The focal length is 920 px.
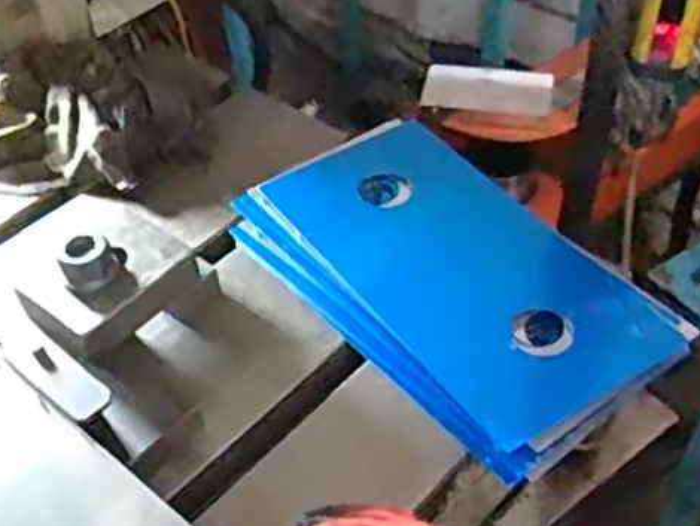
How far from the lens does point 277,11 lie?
255.7cm

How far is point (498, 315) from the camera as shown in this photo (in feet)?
1.993

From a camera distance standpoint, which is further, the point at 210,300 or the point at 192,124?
the point at 192,124

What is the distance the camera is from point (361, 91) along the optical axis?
2528 mm

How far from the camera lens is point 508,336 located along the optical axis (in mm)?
593

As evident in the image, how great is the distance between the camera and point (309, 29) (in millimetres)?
2520

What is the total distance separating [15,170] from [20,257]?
150 millimetres

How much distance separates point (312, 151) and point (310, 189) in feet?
0.427

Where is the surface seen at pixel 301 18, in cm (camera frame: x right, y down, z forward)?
(-13.3, -64.6, 250.1)

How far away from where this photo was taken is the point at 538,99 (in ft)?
3.019

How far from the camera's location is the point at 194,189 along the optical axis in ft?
2.468

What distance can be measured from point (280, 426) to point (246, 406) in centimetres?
2.6

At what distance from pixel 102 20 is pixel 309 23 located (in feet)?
4.908

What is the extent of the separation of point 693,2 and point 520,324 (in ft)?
0.712

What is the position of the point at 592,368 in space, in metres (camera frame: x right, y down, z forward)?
(0.150, 0.066, 0.578)

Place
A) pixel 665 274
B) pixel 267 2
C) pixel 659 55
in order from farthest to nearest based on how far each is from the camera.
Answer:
pixel 267 2
pixel 665 274
pixel 659 55

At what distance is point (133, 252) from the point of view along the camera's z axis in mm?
629

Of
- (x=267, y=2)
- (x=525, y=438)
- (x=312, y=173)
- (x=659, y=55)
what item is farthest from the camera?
(x=267, y=2)

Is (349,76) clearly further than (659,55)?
Yes

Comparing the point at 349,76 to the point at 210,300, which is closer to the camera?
the point at 210,300

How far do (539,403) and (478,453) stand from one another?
0.048 m

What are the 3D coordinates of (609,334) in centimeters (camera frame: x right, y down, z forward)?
(16.4, 4.6, 59.2)

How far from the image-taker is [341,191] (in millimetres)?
705
